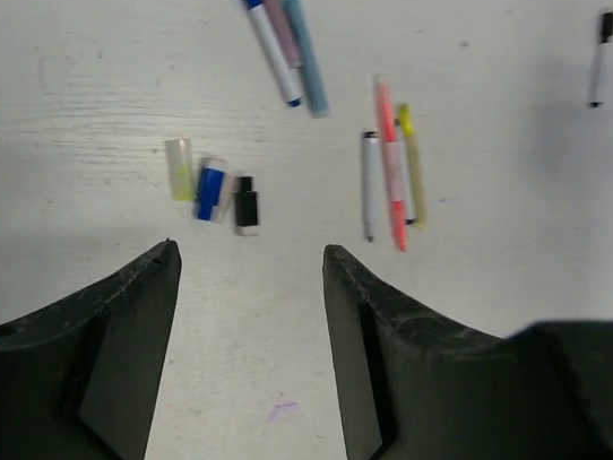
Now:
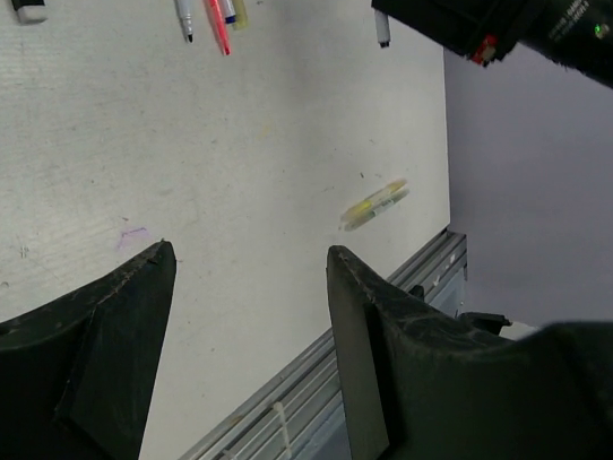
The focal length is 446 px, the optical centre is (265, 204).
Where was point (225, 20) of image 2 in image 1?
[406, 222]
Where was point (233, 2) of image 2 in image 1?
[415, 206]
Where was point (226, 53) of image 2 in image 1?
[401, 250]
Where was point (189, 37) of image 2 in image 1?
[370, 238]
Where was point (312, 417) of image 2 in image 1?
out of view
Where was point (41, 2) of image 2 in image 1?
[256, 223]
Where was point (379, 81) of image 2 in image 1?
[564, 268]
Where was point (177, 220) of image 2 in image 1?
[325, 399]
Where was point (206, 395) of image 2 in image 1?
out of view
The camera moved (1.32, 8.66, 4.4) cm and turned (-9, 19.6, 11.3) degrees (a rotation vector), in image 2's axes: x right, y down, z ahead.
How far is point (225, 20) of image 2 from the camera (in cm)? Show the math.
Match in image 1: (406, 222)
Lens distortion: small
Corrected for the turn = (406, 222) rotated by (9, -19.6, -11.3) degrees = (244, 140)
Shift in y = 140 − 20 = 120 px
Pixels from centre = 140 − 204 = -64 px
Depth = (focal length × move down − pixels from centre × move ahead) / shift = (446 × 8.66 − (-64) × 4.4) / 120 = (3862.36 − (-281.6)) / 120 = 4143.96 / 120 = 34.5 cm
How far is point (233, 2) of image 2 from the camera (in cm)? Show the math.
Match in image 1: (415, 206)
Lens distortion: small
Corrected for the turn = (415, 206) rotated by (9, -19.6, -11.3) degrees = (250, 123)
Shift in y = 123 − 2 = 121 px
Pixels from centre = 123 − 204 = -81 px
Depth = (focal length × move down − pixels from centre × move ahead) / shift = (446 × 8.66 − (-81) × 4.4) / 121 = (3862.36 − (-356.4)) / 121 = 4218.76 / 121 = 34.9 cm
